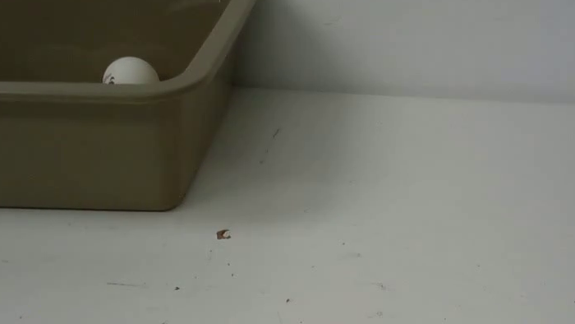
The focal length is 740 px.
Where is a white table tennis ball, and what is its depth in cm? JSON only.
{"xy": [131, 70], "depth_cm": 53.3}
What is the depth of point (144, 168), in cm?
41.9
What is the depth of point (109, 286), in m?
0.39
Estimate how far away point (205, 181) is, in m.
0.48
